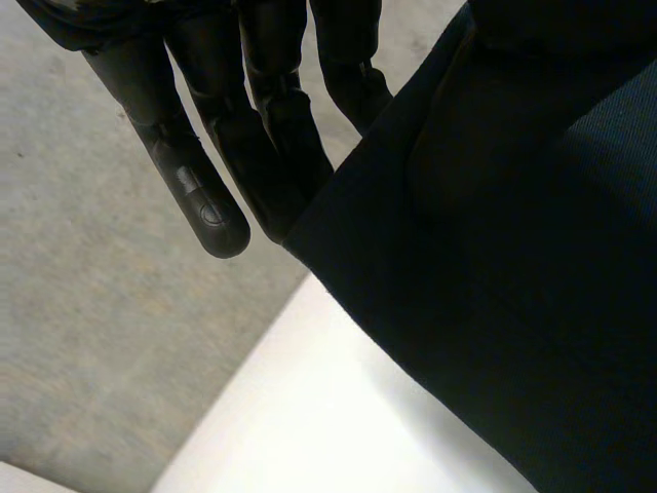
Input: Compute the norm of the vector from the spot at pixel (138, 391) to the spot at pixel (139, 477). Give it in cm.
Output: Roughly 12.6 cm in a straight line.
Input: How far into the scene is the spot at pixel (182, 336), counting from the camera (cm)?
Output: 55.4 cm or so.
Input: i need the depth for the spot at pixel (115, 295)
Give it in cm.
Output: Its depth is about 52.2 cm.
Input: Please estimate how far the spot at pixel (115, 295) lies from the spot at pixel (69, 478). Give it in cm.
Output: Around 25.5 cm.
